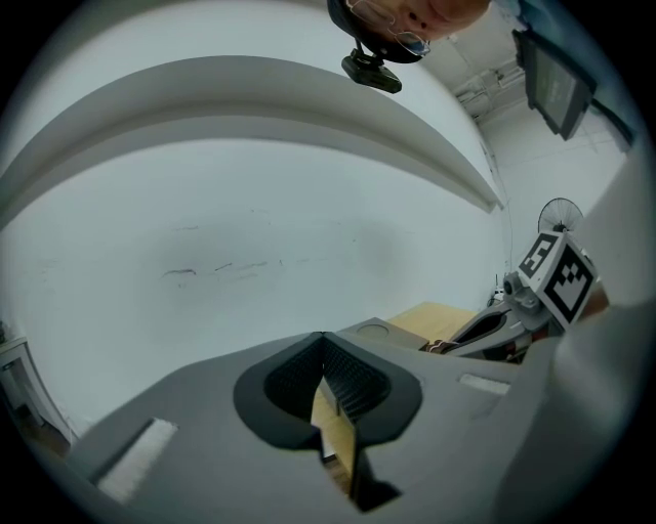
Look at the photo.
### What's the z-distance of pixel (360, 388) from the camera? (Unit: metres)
0.063

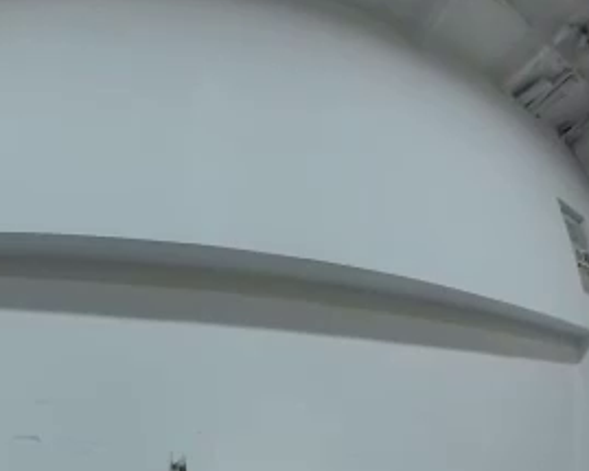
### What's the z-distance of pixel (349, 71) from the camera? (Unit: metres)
1.491

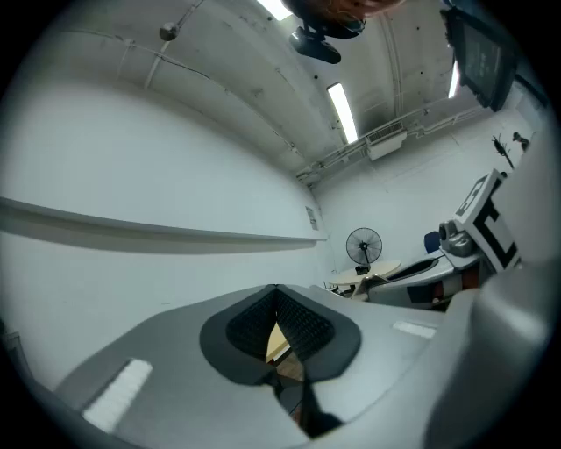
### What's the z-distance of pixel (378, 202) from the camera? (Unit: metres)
2.706

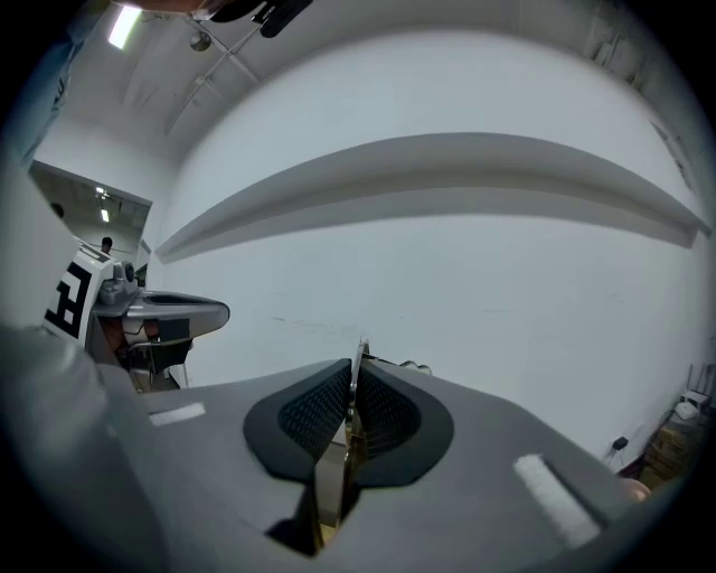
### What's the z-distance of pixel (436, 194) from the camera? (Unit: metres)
0.469

